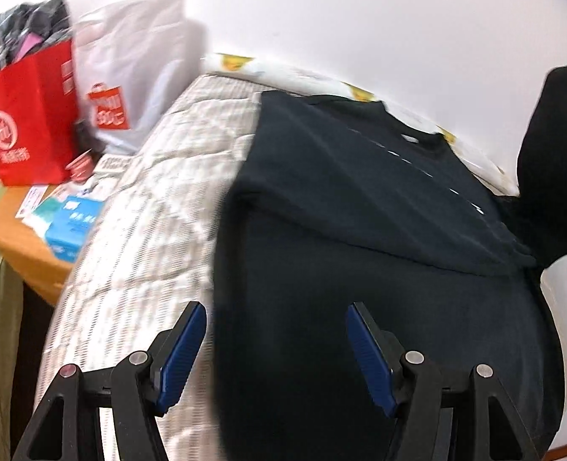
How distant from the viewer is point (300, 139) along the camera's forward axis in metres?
0.278

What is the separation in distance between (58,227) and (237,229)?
0.287 m

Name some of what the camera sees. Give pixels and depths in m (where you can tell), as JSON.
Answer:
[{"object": "red shopping bag", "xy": [27, 123]}, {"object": "blue box", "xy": [74, 221], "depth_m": 0.275}, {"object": "striped bed cover", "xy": [145, 208], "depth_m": 0.193}, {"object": "white wall", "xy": [365, 9]}, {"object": "white bag", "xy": [133, 73], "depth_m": 0.314}, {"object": "small wooden table", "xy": [27, 250]}]

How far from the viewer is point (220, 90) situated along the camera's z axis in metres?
0.360

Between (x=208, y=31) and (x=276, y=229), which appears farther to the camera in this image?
(x=208, y=31)

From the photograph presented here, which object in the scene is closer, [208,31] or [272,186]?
[272,186]

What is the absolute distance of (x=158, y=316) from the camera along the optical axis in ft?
0.477

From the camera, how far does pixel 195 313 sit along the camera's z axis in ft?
0.328

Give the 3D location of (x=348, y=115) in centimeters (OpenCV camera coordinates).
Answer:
(11.1, -19.4, 39.9)

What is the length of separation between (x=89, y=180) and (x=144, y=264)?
0.361 m

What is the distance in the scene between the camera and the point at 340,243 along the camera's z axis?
0.221 metres

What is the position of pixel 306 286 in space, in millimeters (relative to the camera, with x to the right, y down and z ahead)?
(17, 41, 187)

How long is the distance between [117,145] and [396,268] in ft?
1.669

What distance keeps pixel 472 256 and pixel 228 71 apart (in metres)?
0.473

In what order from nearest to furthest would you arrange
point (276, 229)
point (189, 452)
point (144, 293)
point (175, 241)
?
point (189, 452)
point (144, 293)
point (175, 241)
point (276, 229)

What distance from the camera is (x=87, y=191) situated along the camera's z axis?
0.363 metres

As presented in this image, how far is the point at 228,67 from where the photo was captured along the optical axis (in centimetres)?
38.6

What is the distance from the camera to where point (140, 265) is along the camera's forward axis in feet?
0.533
